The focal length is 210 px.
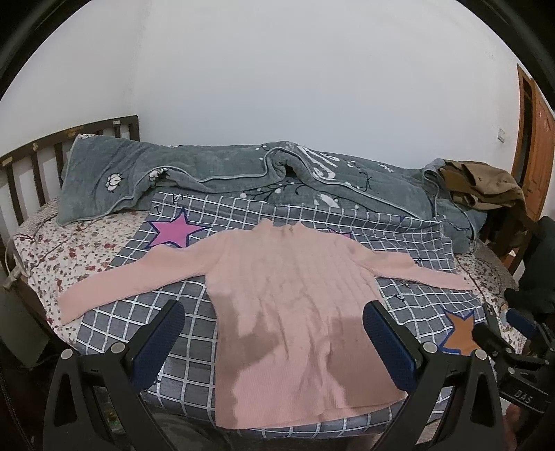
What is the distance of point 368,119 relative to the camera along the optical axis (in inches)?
32.93

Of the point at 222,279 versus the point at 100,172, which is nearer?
the point at 222,279

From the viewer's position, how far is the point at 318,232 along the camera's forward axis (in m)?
0.601

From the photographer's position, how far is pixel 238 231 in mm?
561

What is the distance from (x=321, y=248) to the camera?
1.800 ft

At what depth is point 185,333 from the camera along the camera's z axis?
0.308m

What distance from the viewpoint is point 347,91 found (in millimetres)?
780

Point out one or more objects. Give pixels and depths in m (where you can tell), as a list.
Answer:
- rumpled grey quilt [222, 177]: 0.643 m
- wooden headboard [39, 178]
- pink ribbed sweater [287, 298]: 0.385 m

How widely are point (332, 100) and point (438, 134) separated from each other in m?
0.631

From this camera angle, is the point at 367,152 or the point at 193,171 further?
the point at 367,152

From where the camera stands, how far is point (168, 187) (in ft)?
1.997

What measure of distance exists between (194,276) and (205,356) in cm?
17.0

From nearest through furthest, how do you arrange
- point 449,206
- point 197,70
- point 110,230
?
point 110,230 < point 449,206 < point 197,70

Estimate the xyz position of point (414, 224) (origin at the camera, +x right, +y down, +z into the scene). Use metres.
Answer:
(0.484, -0.059, 0.625)

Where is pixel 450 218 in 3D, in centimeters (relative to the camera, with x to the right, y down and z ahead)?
(66.2, -8.9, 59.7)

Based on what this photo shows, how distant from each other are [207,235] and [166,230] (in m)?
0.120

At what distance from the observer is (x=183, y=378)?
0.262 m

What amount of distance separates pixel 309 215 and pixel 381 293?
32.4cm
